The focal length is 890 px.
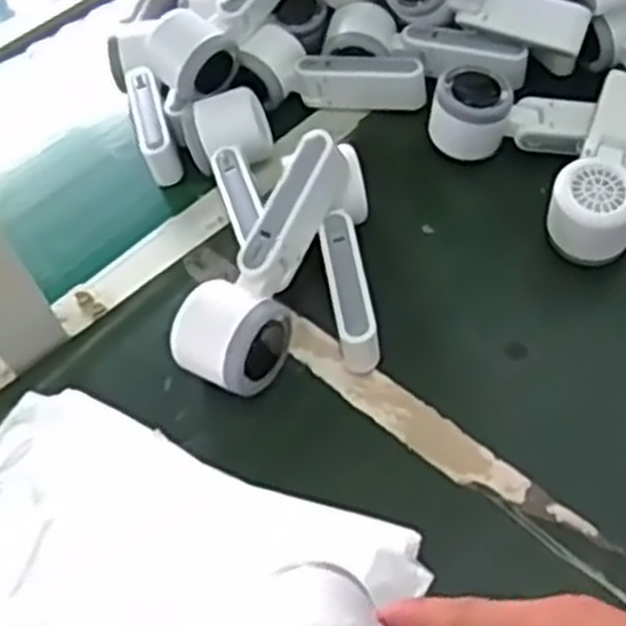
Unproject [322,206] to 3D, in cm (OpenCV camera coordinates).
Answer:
(0.7, -7.1, 59.1)

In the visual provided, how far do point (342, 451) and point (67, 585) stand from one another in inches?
6.30

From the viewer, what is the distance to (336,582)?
0.391 meters

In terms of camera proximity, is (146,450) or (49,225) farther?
(49,225)

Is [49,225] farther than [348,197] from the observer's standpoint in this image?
Yes

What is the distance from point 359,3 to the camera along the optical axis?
0.705m

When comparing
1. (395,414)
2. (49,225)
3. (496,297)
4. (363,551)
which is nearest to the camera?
(363,551)

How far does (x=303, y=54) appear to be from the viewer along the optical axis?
2.375ft

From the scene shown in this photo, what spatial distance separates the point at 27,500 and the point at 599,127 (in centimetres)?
42.7

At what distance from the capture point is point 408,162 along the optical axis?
69.2 cm

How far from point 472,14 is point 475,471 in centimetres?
36.5

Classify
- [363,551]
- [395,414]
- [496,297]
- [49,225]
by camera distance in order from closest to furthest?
[363,551], [395,414], [496,297], [49,225]

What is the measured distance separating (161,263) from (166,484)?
20.0 cm

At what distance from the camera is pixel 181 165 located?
0.704 m

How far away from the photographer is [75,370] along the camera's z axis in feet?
1.971

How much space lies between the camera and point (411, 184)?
68.2 centimetres

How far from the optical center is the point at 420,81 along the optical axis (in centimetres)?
69.3

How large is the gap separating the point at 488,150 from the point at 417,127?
66 millimetres

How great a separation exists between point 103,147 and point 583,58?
1.349 ft

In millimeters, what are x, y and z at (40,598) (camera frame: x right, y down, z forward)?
(-126, 131, 470)

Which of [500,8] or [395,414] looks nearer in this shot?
[395,414]

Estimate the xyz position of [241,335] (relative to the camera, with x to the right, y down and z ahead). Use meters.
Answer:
(-0.041, 0.011, 0.549)

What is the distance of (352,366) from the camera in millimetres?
581
